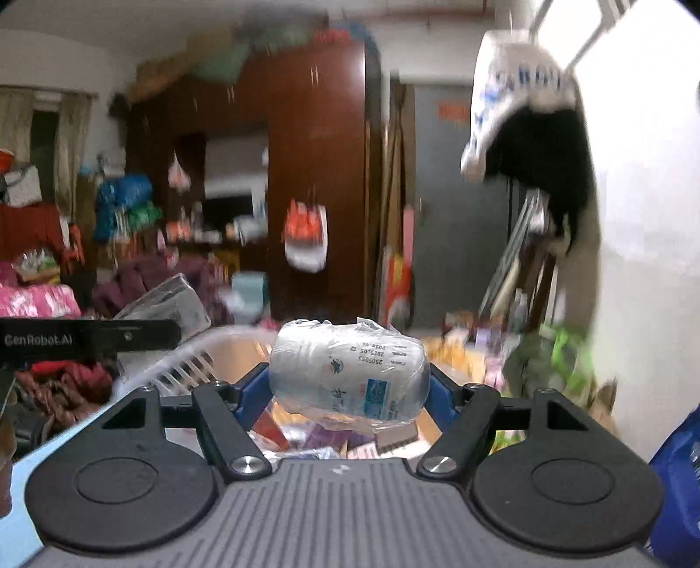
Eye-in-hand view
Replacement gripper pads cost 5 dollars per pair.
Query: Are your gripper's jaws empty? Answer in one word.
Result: No
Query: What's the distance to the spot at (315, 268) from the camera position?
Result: approximately 2.43 meters
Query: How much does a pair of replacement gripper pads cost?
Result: 5 dollars
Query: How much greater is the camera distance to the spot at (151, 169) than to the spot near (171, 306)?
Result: approximately 2.52 meters
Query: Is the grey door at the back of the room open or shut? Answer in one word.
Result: Shut
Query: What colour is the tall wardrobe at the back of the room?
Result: Dark brown
